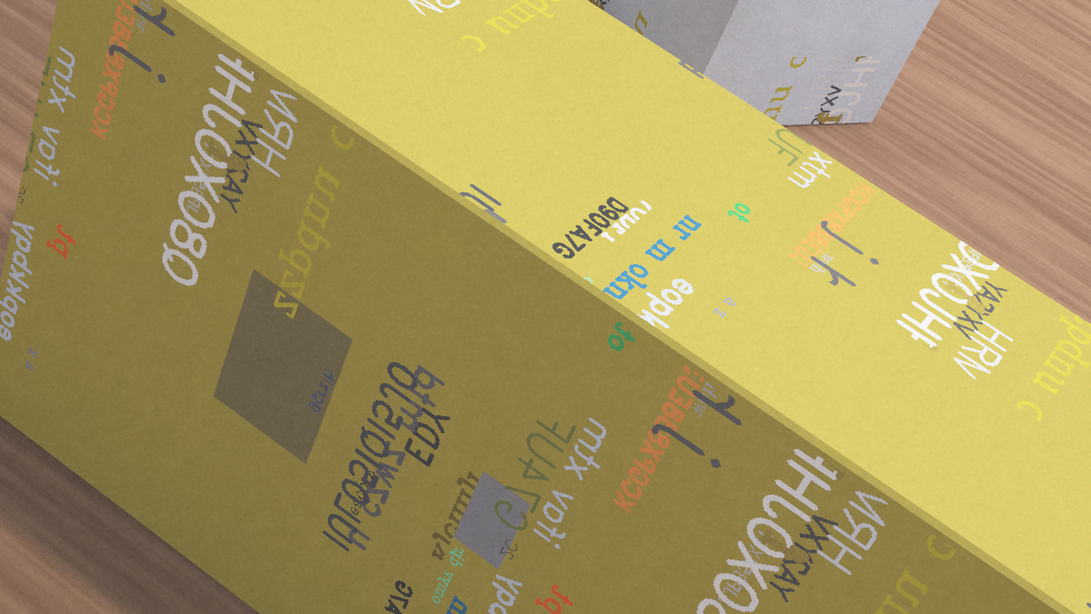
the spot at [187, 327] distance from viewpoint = 314mm
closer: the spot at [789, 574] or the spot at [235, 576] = The spot at [789, 574]
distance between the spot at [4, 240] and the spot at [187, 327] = 89mm
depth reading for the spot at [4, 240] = 386mm
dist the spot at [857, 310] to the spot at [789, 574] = 41mm
